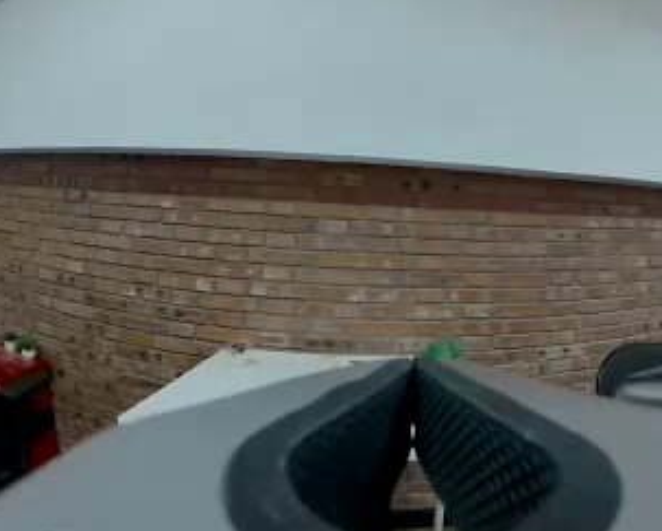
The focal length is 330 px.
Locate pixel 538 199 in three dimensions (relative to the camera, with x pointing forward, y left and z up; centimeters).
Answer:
(106.9, -78.2, 23.0)

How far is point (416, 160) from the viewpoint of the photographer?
98.4 cm

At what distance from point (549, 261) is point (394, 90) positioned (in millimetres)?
859

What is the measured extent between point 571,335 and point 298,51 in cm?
147.5

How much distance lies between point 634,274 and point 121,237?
2.084m

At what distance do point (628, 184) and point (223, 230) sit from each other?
1.662 meters

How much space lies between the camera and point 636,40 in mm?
854

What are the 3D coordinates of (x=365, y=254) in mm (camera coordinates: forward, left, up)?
(1141, -119, 36)

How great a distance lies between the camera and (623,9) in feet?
2.792

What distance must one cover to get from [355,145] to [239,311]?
2.276 ft

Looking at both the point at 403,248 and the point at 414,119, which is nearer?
the point at 414,119

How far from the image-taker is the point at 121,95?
1.085 meters

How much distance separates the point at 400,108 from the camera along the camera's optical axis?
0.980 m

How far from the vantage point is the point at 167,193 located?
121.6 centimetres

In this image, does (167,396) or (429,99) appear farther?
(429,99)

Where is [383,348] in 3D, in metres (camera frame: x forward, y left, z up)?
(1.139, -0.174, -0.290)

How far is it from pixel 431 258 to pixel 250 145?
723mm

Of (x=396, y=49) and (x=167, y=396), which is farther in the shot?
(x=396, y=49)

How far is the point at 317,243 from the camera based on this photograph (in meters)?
1.158

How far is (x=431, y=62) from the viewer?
0.963m

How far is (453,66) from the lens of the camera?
3.134ft
